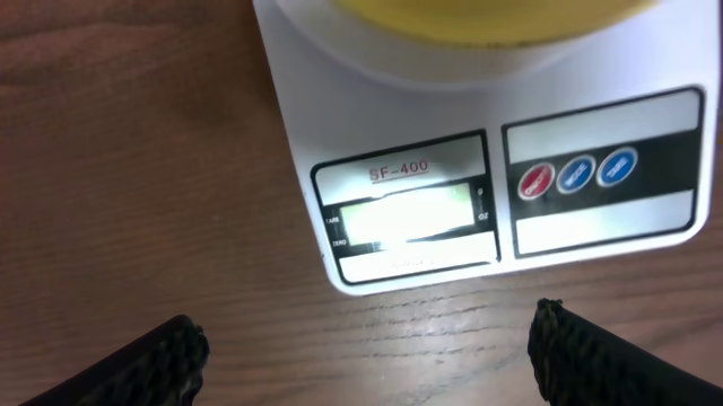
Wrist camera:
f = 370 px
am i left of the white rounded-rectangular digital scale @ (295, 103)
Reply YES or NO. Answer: NO
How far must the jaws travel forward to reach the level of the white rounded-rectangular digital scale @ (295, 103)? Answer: 2.7 inches
